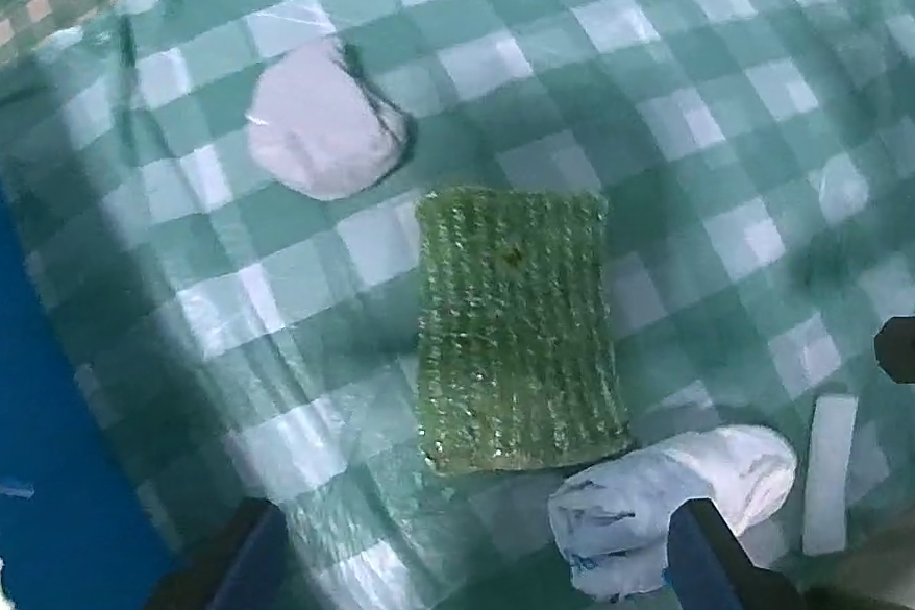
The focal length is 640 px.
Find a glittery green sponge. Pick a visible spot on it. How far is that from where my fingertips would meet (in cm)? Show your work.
Where the fingertips would meet: pixel (472, 502), depth ~ 13.1 cm
Glittery green sponge: pixel (515, 318), depth ~ 23.9 cm
Ahead = object depth - fingertip depth = 23.9 - 13.1 = 10.8 cm
Right of the fingertips ~ 1.6 cm
Down from the fingertips ~ -4.1 cm
Distance = sqrt(ahead**2 + right**2 + down**2) = sqrt(10.8**2 + 1.6**2 + (-4.1)**2) = 11.7 cm
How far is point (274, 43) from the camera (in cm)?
25.9
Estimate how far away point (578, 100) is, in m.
0.269
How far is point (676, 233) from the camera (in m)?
0.264
